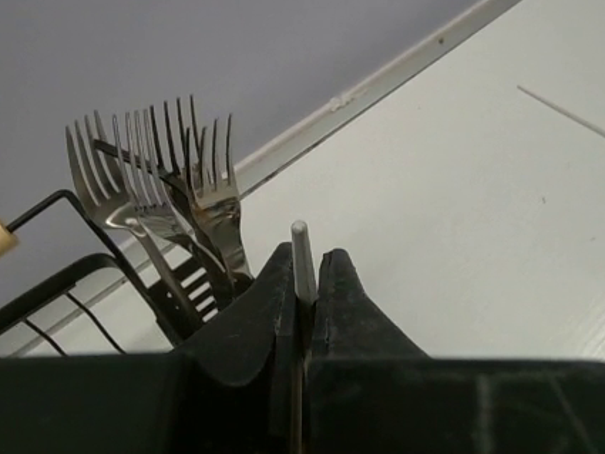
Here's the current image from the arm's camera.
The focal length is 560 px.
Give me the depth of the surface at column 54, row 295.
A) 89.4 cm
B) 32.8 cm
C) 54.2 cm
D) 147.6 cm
B)
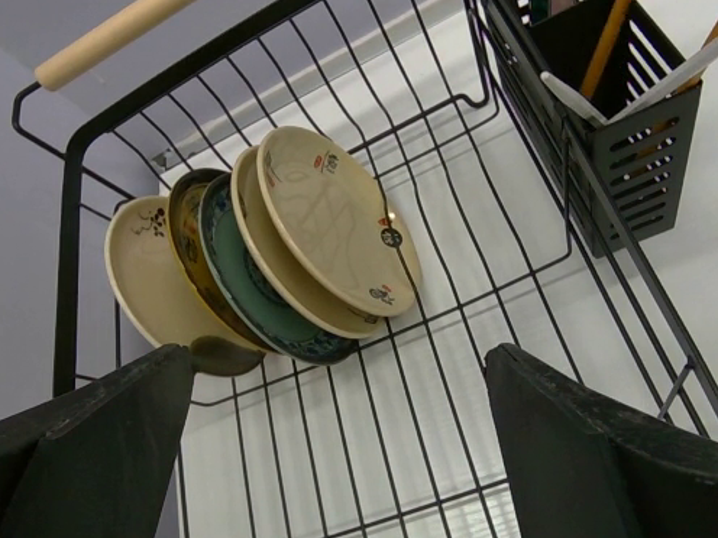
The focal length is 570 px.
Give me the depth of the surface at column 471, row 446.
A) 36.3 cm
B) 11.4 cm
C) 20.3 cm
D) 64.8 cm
A)
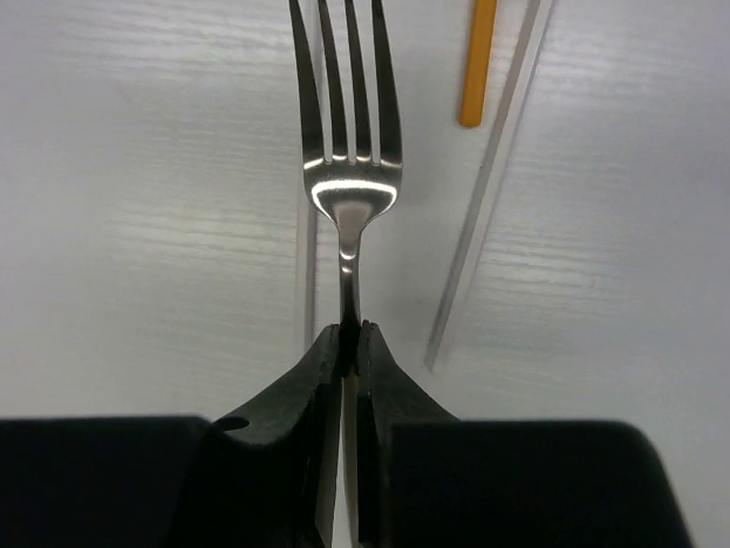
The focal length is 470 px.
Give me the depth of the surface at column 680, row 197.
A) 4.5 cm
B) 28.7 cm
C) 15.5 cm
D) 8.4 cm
C)
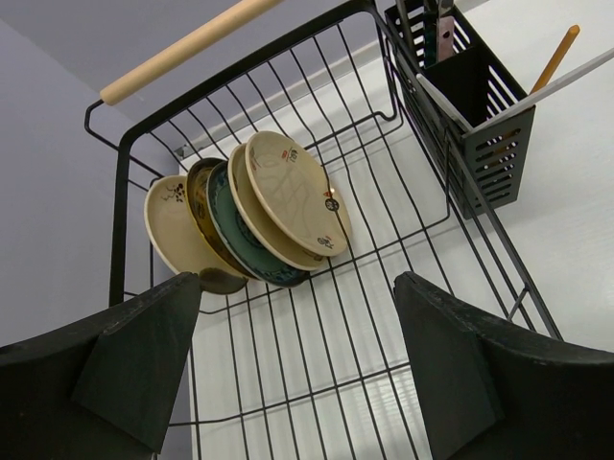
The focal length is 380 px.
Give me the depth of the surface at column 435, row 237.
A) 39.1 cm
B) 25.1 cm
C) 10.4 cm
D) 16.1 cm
A)
